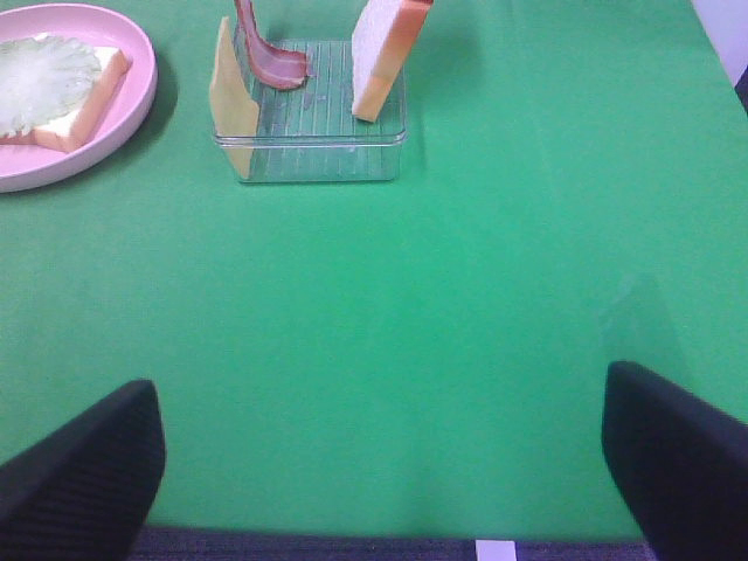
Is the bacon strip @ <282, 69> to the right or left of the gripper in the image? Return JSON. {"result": "left"}
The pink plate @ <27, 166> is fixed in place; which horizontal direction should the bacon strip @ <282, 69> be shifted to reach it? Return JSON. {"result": "left"}
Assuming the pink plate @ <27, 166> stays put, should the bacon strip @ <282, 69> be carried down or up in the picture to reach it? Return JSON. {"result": "down"}
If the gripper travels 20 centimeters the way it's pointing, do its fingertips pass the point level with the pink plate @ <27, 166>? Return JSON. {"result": false}
